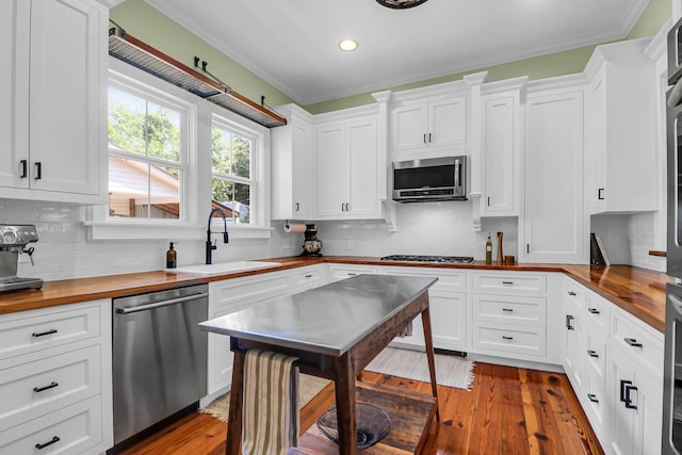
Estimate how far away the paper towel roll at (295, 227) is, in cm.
399.0
